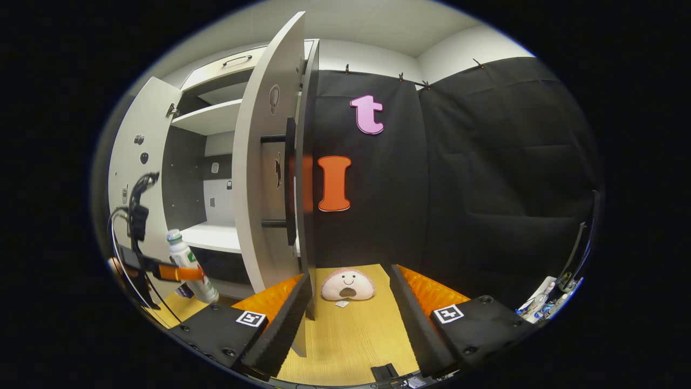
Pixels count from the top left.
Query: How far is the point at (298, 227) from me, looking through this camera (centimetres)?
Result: Around 37.8 centimetres.
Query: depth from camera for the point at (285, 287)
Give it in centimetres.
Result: Somewhere near 11.3 centimetres.
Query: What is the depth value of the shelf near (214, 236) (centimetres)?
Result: That's 41.5 centimetres.
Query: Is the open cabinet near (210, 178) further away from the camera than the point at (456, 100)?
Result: No
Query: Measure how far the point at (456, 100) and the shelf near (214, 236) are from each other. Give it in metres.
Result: That's roughly 1.377 metres.
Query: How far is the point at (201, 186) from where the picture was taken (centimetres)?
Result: It's roughly 55.8 centimetres from the lens.
